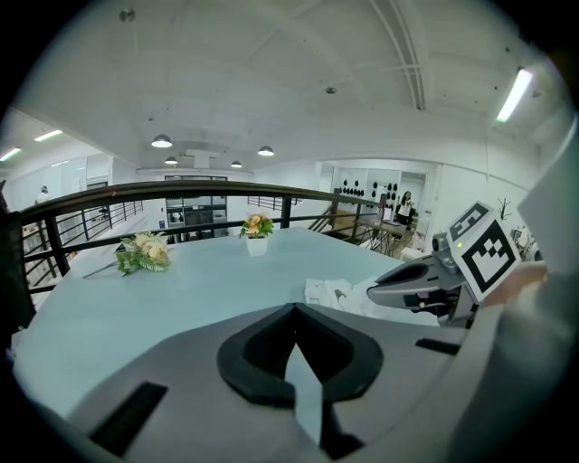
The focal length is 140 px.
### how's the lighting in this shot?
bright, with a slightly hazy look

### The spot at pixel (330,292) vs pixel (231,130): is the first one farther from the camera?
no

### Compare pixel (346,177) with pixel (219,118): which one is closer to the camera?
pixel (219,118)

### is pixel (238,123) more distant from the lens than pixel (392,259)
yes

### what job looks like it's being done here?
it looks like flowers are being arranged on a table, maybe by putting them into a white pot.

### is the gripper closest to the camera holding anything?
it doesn't clearly seem to be holding anything, though a pale pointed shape shows between its black jaws.

